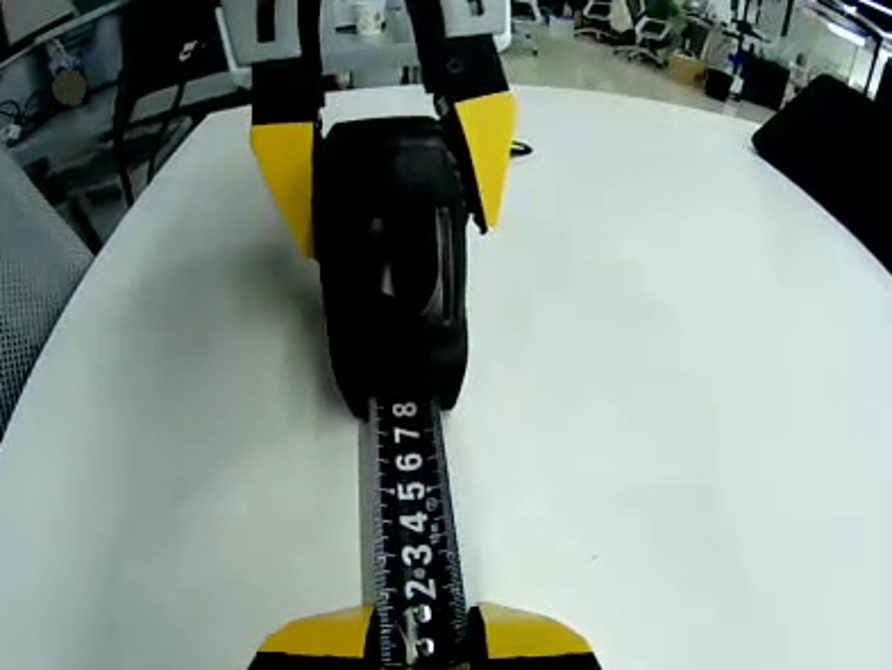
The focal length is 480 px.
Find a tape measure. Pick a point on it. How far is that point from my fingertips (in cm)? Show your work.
Where the fingertips would meet: pixel (425, 602), depth ~ 12.5 cm
Tape measure: pixel (416, 539), depth ~ 12.4 cm
Ahead = object depth - fingertip depth = 12.4 - 12.5 = -0.1 cm
Right of the fingertips ~ -0.2 cm
Down from the fingertips ~ -2.0 cm
Straight-line distance = sqrt(ahead**2 + right**2 + down**2) = sqrt((-0.1)**2 + (-0.2)**2 + (-2.0)**2) = 2.0 cm
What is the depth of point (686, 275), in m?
0.22
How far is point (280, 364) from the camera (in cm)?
18.8
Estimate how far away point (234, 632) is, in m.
0.12
